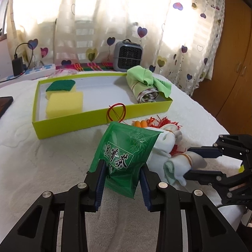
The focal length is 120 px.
range to the green tea packet located at 125,151: 0.107 m.
depth offset the green-wrapped cloth roll located at 146,87 relative to the lime tray located at 75,124: 0.081 m.
dist the green tea packet located at 125,151 to the green-wrapped cloth roll located at 146,87: 0.178 m.
farther of the small grey heater located at 128,56 and the spot at 150,92: The small grey heater located at 128,56.
the spot at 187,129 depth from viewpoint: 0.251 m.
3D distance between the spot at 150,92 and the lime tray located at 75,124: 0.168 m.
